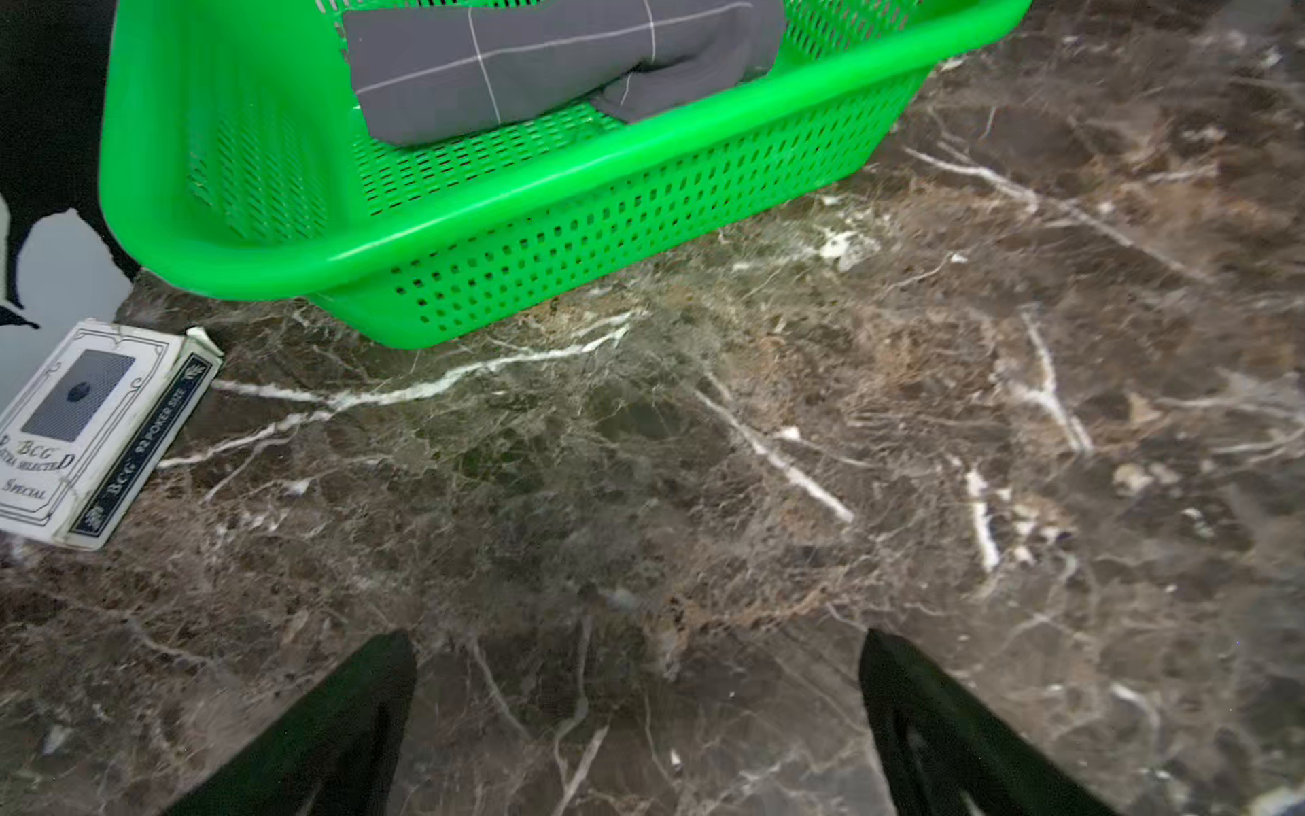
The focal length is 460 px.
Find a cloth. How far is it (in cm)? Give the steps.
Location: (455, 69)
Edges: (351, 79), (775, 54)
Size in the image = sqrt((775 - 351)^2 + (79 - 54)^2) = 425 px
Physical size: about 24.9 cm
Depth = focal length * physical size / size in the image = 460 * 24.9 / 425 = 27.0 cm
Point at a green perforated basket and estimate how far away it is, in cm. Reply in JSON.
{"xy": [255, 199], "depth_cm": 19.9}
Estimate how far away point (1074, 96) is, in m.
0.310
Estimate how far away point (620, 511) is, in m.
0.195
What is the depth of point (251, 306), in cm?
24.7
